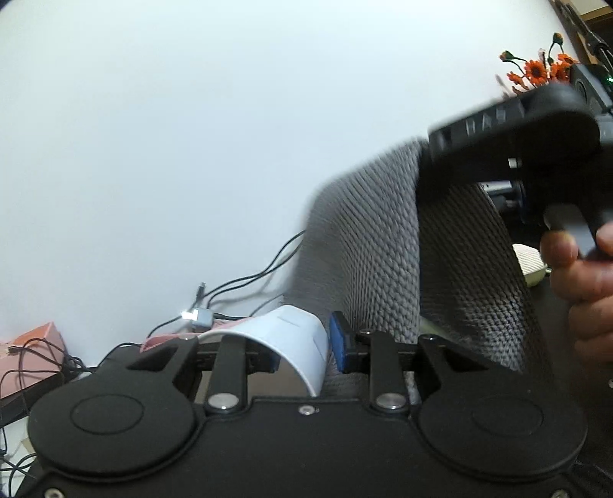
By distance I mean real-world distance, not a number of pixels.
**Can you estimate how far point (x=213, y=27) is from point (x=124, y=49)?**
Close to 157 millimeters.

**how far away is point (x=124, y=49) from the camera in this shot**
314 millimeters from the camera.

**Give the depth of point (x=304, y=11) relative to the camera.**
I'd estimate 372 millimeters.

